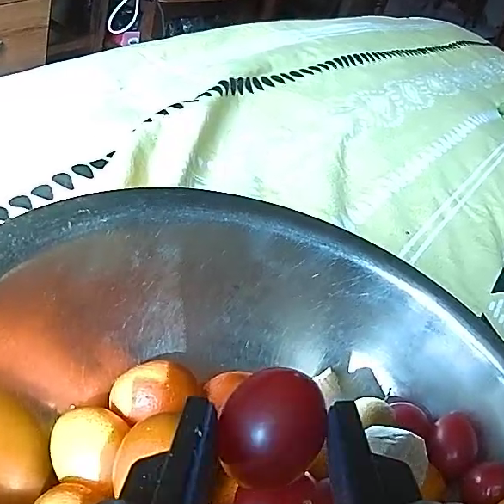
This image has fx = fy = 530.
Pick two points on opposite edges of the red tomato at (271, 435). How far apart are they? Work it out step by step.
Real size ~ 2.8 cm
Edges: (271, 368), (271, 488)
Apparent size = 488 - 368 = 120 px
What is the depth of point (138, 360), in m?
0.220
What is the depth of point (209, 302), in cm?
23.6
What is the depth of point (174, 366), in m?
0.209
